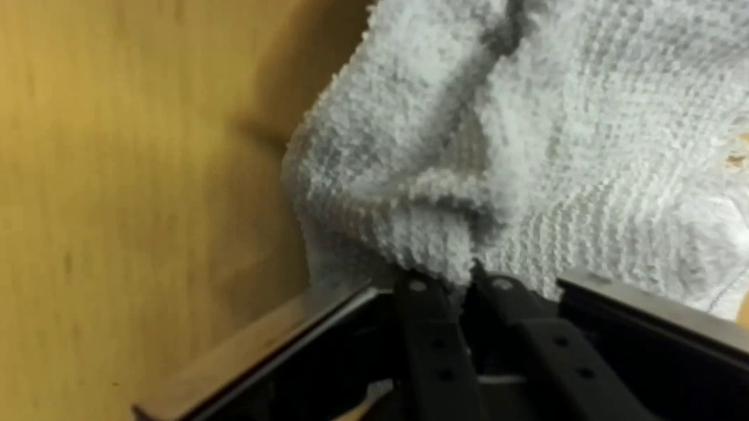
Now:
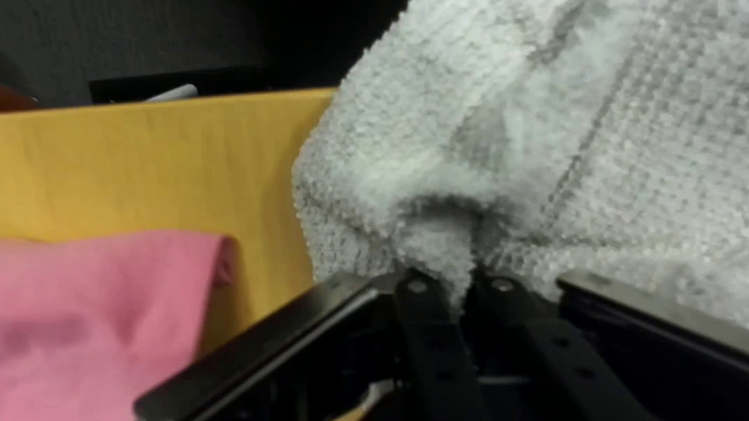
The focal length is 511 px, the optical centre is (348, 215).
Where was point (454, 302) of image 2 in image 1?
moved
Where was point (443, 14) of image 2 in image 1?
moved
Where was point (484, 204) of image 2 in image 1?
moved
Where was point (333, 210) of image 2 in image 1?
moved
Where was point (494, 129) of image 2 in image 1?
moved
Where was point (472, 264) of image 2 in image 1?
moved
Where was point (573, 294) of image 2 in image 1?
on the gripper
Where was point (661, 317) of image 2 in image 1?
on the gripper
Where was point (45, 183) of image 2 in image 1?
out of view
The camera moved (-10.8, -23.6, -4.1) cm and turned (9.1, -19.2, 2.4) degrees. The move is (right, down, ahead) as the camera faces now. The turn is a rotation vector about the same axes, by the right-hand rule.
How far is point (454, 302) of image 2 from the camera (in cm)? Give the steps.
Match in image 1: it moved, so can't triangulate
Estimated depth: about 13.3 cm
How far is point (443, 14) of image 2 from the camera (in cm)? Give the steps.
Match in image 1: it moved, so can't triangulate
Estimated depth: about 13.4 cm
